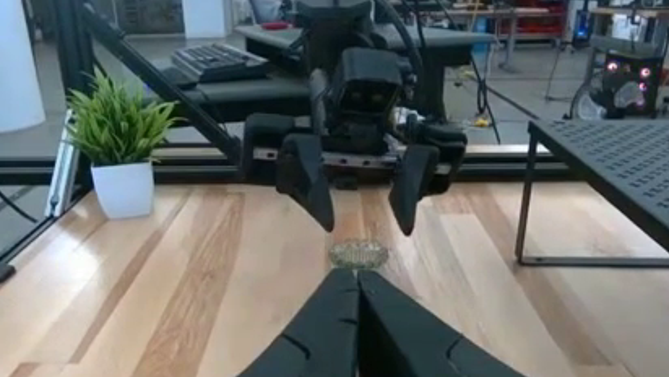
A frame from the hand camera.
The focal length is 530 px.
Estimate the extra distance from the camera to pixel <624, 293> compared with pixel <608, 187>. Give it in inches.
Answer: Estimated 5.1 in.
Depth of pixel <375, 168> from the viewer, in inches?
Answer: It's roughly 17.9 in from the lens.
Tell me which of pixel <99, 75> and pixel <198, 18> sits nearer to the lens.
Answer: Pretty sure it's pixel <99, 75>.
